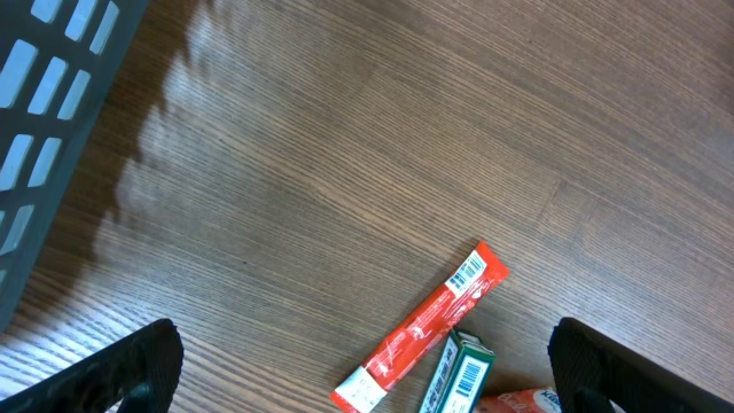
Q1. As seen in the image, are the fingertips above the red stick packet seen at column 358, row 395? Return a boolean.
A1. true

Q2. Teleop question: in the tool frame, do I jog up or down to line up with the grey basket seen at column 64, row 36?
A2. up

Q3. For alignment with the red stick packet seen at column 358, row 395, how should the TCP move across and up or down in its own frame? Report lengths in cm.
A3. left by 0.6; down by 16.1

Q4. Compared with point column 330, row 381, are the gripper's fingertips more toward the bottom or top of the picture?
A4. top

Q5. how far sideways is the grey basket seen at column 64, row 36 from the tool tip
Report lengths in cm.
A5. left by 12.8

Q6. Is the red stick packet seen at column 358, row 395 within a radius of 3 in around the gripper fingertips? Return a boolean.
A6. false

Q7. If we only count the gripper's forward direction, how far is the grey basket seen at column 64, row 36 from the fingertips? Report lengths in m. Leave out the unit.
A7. 0.101

